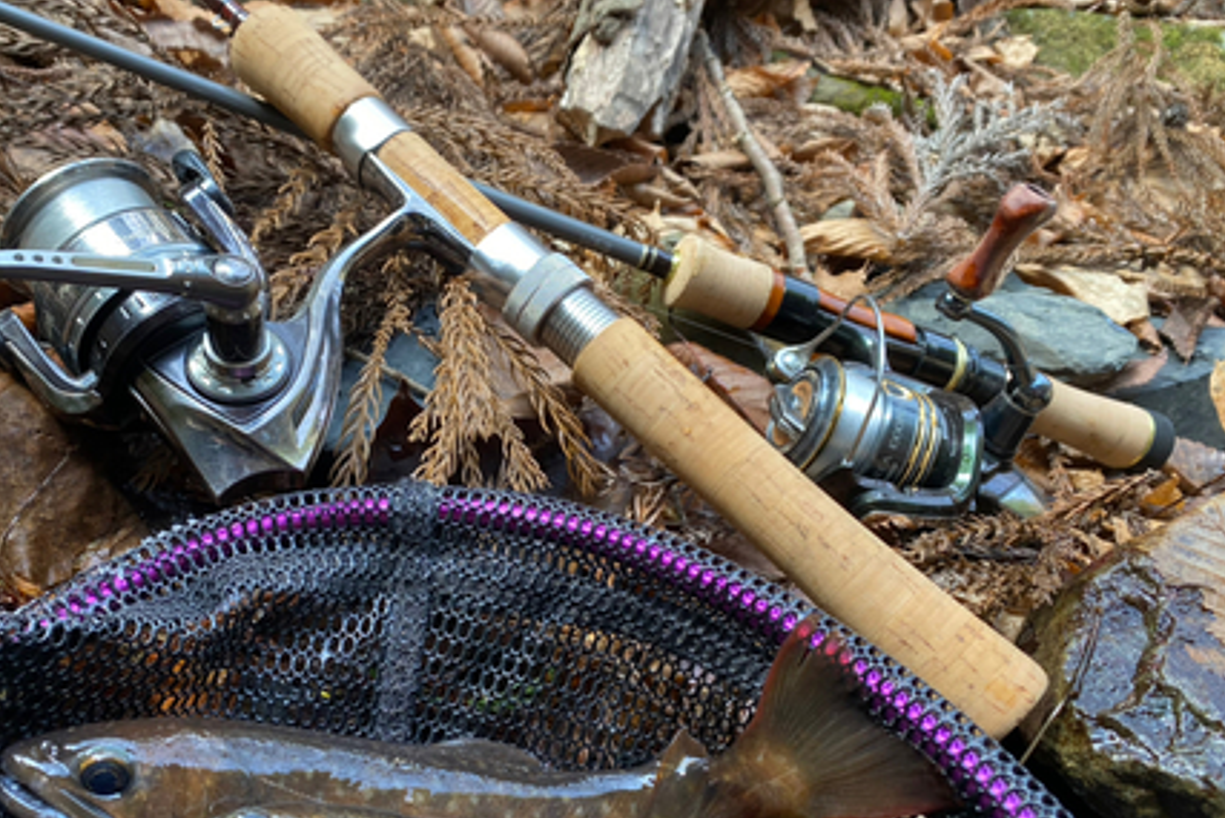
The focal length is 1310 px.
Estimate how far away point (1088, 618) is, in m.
0.327
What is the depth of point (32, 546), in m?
0.341
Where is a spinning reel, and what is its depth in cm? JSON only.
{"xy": [101, 291], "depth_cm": 32.0}
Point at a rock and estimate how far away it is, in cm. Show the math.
Pixel: (1039, 331)
Opposite edges: (887, 305), (1137, 351)
Span in pixels = √((1137 - 887)² + (351 - 305)²) = 254 px
Actual span ≈ 9.5 cm
Depth = focal length × actual span / span in pixels = 1310 × 9.5 / 254 = 49.0 cm
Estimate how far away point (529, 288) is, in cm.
35.0
